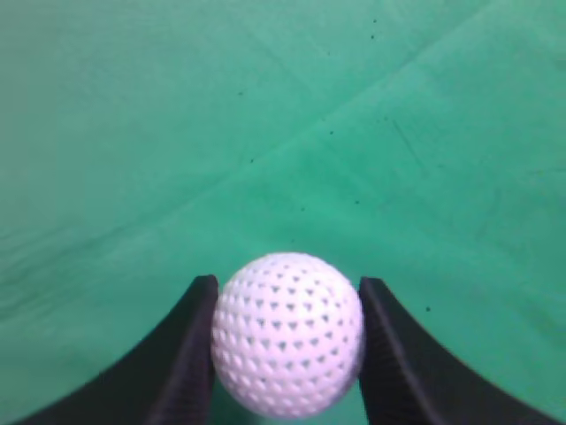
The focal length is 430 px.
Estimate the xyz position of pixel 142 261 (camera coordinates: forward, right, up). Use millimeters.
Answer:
(174, -56, -26)

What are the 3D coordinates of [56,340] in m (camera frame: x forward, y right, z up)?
(0.172, -0.089, -0.056)

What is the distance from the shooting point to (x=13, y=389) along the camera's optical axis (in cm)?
17.1

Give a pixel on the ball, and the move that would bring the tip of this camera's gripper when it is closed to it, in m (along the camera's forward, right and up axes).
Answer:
(288,335), offset (-0.031, -0.001, 0.003)

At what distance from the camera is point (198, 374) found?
88 millimetres

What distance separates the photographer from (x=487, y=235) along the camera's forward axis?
8.05 inches

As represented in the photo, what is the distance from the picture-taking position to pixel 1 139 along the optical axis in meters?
0.16

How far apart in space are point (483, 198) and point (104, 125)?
166 mm

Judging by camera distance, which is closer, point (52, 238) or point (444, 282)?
point (52, 238)

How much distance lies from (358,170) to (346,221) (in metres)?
0.02

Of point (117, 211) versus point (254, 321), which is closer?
point (254, 321)

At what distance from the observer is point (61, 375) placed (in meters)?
0.17

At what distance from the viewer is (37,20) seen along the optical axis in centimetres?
15.6

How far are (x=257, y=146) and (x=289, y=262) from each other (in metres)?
0.09

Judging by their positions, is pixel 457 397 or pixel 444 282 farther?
pixel 444 282

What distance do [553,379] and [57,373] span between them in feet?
0.76

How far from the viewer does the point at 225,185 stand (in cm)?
17.7

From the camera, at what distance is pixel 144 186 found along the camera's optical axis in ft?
0.56
